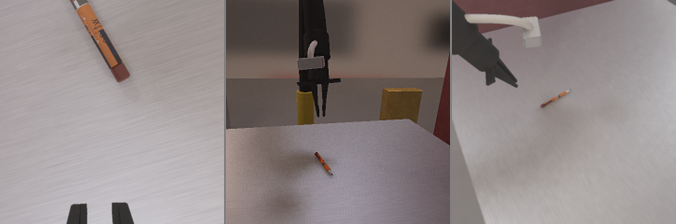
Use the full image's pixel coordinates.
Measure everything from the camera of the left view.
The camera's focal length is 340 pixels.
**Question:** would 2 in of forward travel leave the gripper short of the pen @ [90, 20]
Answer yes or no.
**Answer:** yes

